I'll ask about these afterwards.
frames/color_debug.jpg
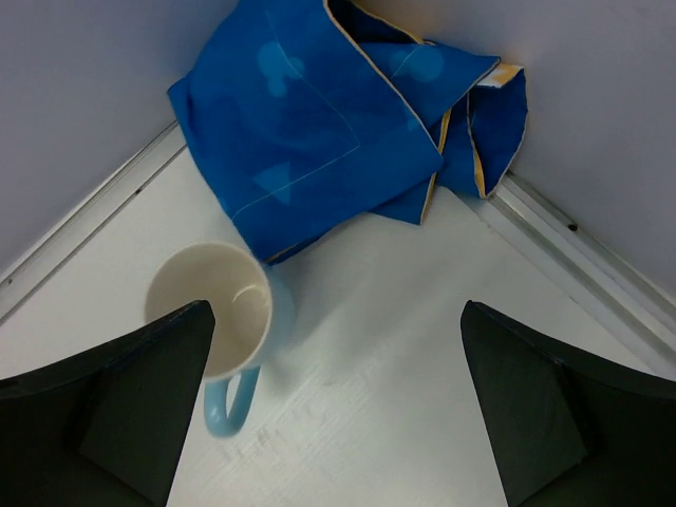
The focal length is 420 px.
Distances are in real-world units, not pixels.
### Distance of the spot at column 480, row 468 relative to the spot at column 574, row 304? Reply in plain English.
As the crow flies, the spot at column 574, row 304 to the spot at column 480, row 468 is 13.7 cm.

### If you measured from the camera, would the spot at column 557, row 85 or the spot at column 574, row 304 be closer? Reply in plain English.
Out of the spot at column 557, row 85 and the spot at column 574, row 304, closest to the camera is the spot at column 557, row 85.

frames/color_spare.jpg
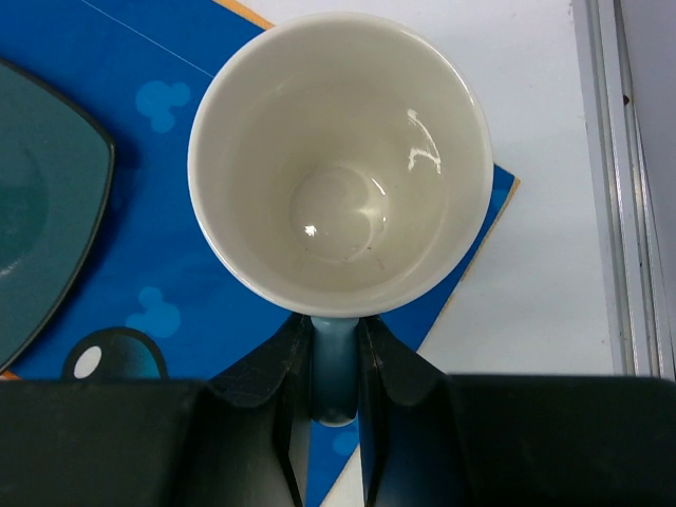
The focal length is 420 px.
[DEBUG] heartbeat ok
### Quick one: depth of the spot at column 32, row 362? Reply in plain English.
Relative to the camera, the spot at column 32, row 362 sits at a depth of 26.4 cm.

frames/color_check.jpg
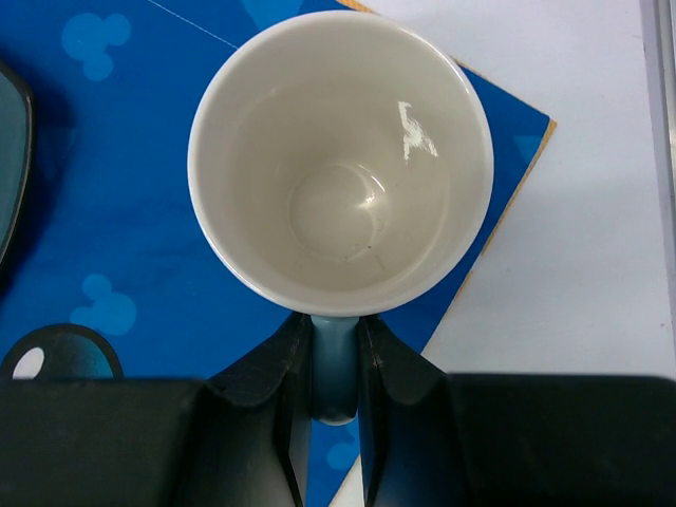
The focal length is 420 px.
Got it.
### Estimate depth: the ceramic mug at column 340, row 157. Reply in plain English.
Along the camera's viewing axis, the ceramic mug at column 340, row 157 is 15.7 cm out.

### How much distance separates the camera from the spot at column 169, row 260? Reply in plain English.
The depth at the spot at column 169, row 260 is 21.5 cm.

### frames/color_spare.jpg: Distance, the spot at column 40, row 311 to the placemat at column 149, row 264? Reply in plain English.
The spot at column 40, row 311 and the placemat at column 149, row 264 are 7.1 cm apart.

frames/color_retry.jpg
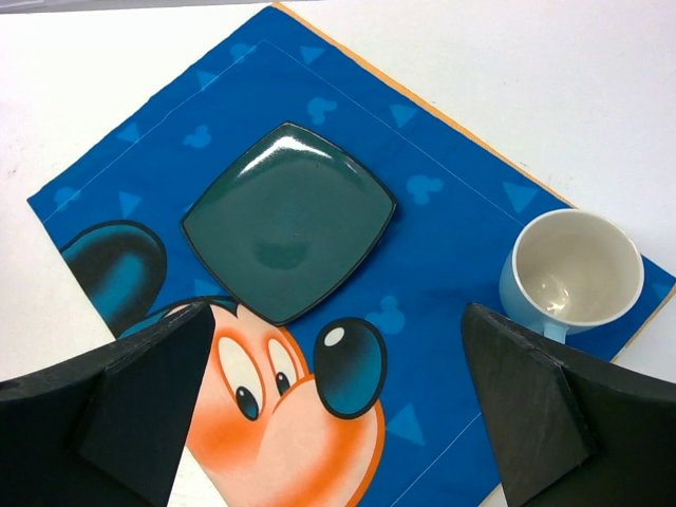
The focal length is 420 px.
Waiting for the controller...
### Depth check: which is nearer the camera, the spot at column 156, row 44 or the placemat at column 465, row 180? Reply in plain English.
Of the placemat at column 465, row 180 and the spot at column 156, row 44, the one nearer the lens is the placemat at column 465, row 180.

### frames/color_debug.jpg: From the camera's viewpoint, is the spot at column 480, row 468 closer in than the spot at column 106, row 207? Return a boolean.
true

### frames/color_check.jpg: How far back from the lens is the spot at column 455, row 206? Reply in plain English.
The spot at column 455, row 206 appears at a camera distance of 11.8 cm.

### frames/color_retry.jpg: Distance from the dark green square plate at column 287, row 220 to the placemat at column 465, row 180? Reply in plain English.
The vector from the placemat at column 465, row 180 to the dark green square plate at column 287, row 220 has a length of 18.4 cm.

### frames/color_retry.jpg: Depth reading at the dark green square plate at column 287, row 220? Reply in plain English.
In camera coordinates, the dark green square plate at column 287, row 220 has a depth of 42.7 cm.

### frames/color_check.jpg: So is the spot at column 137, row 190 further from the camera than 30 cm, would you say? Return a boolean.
false

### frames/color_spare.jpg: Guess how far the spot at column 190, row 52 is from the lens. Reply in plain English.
The distance between the lens and the spot at column 190, row 52 is 26.6 cm.

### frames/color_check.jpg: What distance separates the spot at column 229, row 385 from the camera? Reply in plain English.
The photo places the spot at column 229, row 385 at a depth of 7.5 cm.

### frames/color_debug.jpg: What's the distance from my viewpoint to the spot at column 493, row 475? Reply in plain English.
The camera's distance to the spot at column 493, row 475 comes out to 29.1 cm.

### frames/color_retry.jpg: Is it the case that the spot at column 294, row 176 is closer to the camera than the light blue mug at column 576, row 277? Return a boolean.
false

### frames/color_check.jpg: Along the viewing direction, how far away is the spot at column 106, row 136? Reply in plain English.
The estimated depth of the spot at column 106, row 136 from the camera is 21.2 cm.

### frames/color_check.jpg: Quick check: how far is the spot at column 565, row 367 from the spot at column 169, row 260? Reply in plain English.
A string stretched from the spot at column 565, row 367 to the spot at column 169, row 260 would measure 21.3 cm.

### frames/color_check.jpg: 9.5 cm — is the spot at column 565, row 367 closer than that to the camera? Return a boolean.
false

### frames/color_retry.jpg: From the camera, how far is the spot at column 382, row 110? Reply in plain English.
Relative to the camera, the spot at column 382, row 110 sits at a depth of 46.5 cm.

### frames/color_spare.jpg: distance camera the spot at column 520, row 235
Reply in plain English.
From the lens, the spot at column 520, row 235 is about 26.8 cm away.

